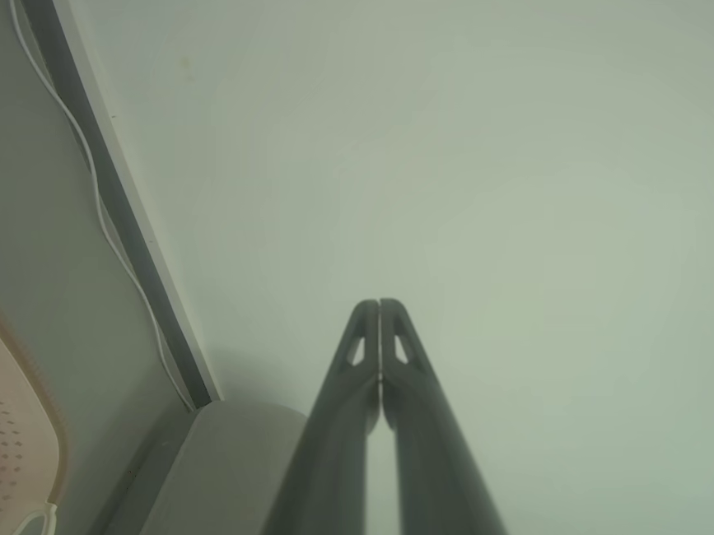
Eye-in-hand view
- lens-to-basket at (16,404) distance: 16.2 in.
- the surface at (622,358) distance from viewpoint: 29.4 in.
- depth of the surface at (694,207): 23.4 in.
- the surface at (159,500) depth: 24.7 in.
- distance between the basket at (16,404) and the surface at (24,509): 4.1 in.
- front-most of the surface at (576,100), the surface at (633,426): The surface at (576,100).
- the surface at (83,533) observed depth: 24.4 in.
